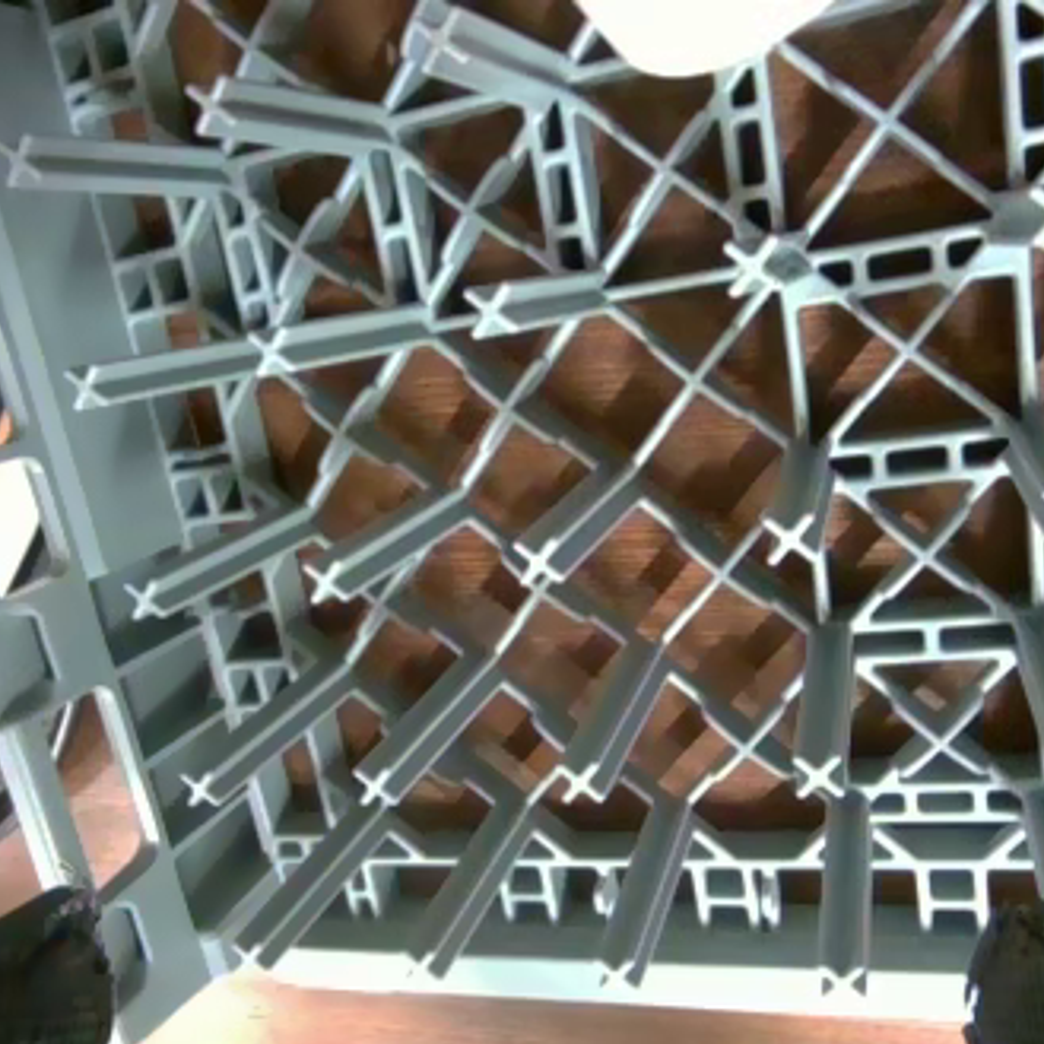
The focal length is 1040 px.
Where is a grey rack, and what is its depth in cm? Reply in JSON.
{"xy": [563, 905], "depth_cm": 34.7}
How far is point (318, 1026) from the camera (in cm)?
41.8
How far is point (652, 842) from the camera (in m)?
0.301
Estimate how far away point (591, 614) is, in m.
0.311
